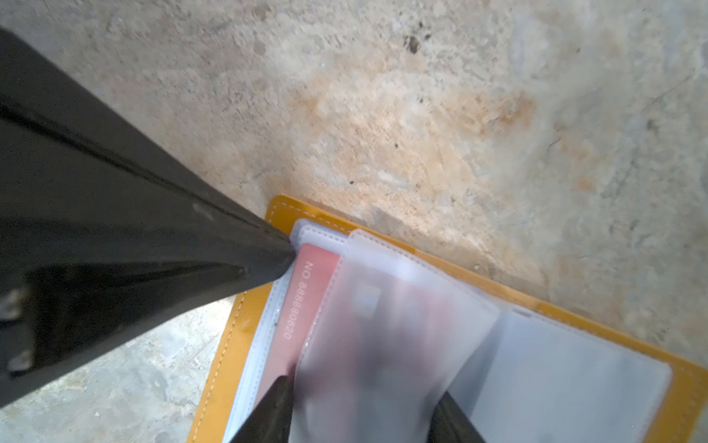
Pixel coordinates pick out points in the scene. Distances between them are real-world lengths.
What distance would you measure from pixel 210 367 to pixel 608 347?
0.148 meters

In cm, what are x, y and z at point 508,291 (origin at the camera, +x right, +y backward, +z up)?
(5.8, -10.0, -2.5)

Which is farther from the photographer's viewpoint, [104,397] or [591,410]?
[104,397]

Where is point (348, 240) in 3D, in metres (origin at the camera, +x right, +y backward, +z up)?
(-0.002, -0.094, -0.007)

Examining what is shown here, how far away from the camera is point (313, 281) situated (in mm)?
95

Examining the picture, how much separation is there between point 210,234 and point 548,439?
12.4 cm

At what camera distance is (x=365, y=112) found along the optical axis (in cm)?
10.7

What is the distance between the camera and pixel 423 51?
0.106 m

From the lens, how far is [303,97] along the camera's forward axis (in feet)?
0.357

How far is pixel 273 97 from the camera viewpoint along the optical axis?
0.110 meters

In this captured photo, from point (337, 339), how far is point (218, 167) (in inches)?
3.11

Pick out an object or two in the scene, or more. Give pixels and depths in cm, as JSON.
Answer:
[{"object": "mustard-yellow leather-look card holder", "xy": [230, 353], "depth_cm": 10.6}]

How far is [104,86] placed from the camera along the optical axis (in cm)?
11.6

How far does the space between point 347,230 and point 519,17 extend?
97 mm

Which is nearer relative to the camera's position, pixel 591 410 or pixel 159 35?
pixel 591 410

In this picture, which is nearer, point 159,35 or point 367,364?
point 367,364

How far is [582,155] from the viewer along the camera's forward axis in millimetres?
100

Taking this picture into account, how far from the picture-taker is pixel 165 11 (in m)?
0.114
